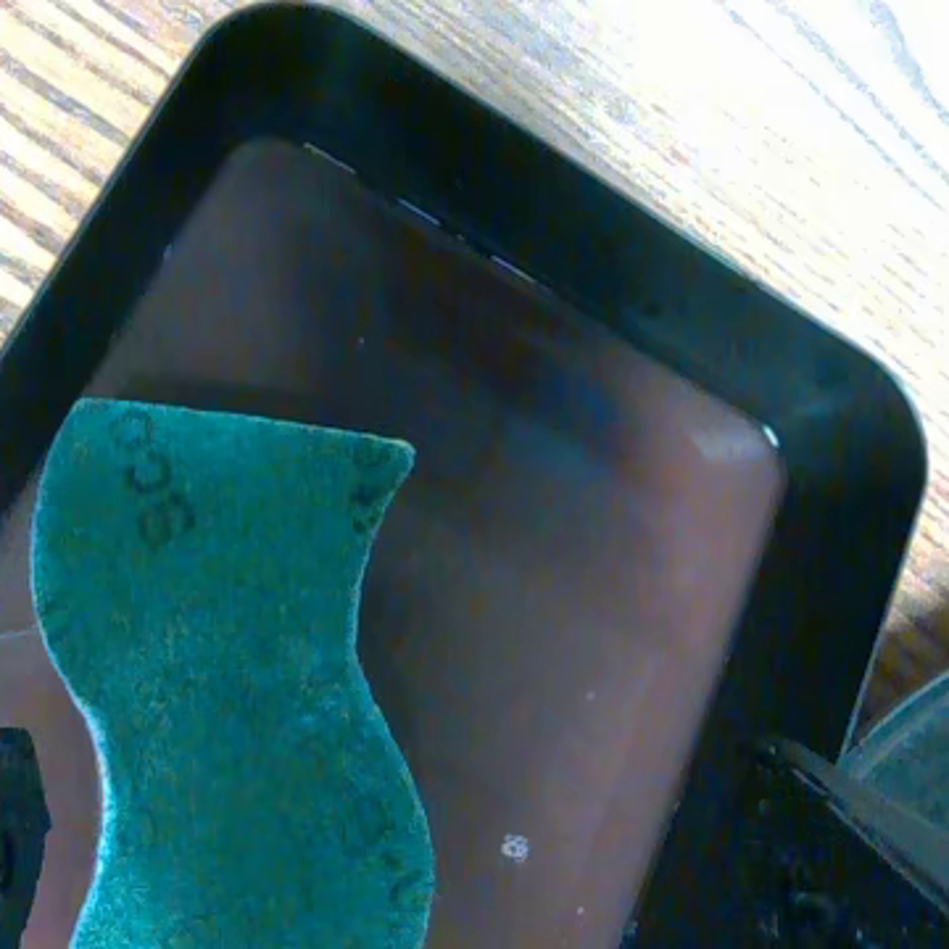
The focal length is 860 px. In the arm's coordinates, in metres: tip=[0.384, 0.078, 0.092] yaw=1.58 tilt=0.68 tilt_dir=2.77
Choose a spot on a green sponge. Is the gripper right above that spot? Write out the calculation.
Green sponge: at (233, 657)
Spot straight below the gripper: (274, 713)
Error right in the picture: about -0.008 m
Error up in the picture: about 0.011 m
Picture right, in the arm's axes = (cos(yaw), sin(yaw)) = (cos(1.58), sin(1.58)) = (-0.009, 1.000)
Picture up, in the arm's axes = (-sin(yaw), cos(yaw)) = (-1.000, -0.009)
Move = error right * picture right + error up * picture up = -0.008 * (-0.009, 1.000) + 0.011 * (-1.000, -0.009) = (-0.011, -0.008) m
New position = tip + move = (0.384, 0.078) + (-0.011, -0.008) = (0.373, 0.070) m
Distance to move = sqrt((-0.011)^2 + (-0.008)^2) = 0.014 m
Lined up (within 0.02 m)? 0.014 < 0.02, so yes
